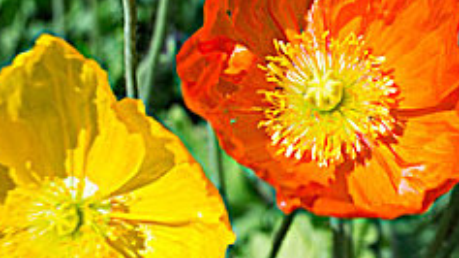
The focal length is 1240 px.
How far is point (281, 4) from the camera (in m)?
0.283
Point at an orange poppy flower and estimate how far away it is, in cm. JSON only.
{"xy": [339, 63], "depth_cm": 29.3}
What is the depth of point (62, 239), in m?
0.262
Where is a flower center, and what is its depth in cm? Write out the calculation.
Position in the image: (68, 231)
Edge pixels: (10, 222), (142, 243)
Apparent span = sqrt((142 - 10)^2 + (243 - 222)^2) = 134 px
Actual span: about 2.8 cm
Distance = focal length * actual span / apparent span = 1240 * 2.8 / 134 = 25.9 cm
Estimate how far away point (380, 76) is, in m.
0.289
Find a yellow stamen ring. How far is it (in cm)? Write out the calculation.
Position in the image: (326, 97)
Edge pixels: (262, 68), (394, 125)
Apparent span = sqrt((394 - 262)^2 + (125 - 68)^2) = 144 px
Actual span: about 3.3 cm
Distance = focal length * actual span / apparent span = 1240 * 3.3 / 144 = 28.4 cm
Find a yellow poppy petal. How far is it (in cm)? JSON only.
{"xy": [37, 109], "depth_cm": 25.3}
